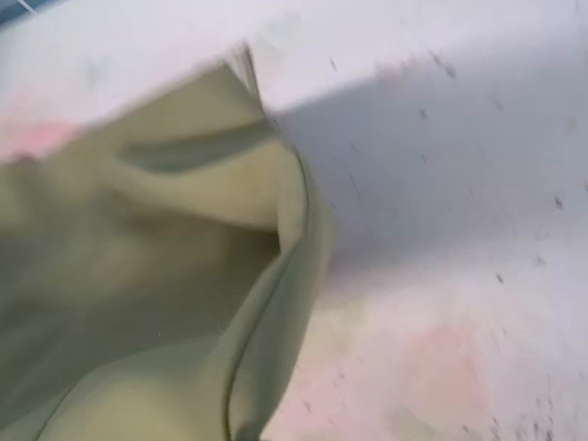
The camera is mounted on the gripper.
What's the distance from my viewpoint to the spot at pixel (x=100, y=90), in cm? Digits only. 45.8
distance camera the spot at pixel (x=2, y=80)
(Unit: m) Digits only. 0.523
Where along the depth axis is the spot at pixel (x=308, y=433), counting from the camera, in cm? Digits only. 29.8
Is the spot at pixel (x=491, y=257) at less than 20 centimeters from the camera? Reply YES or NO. NO.
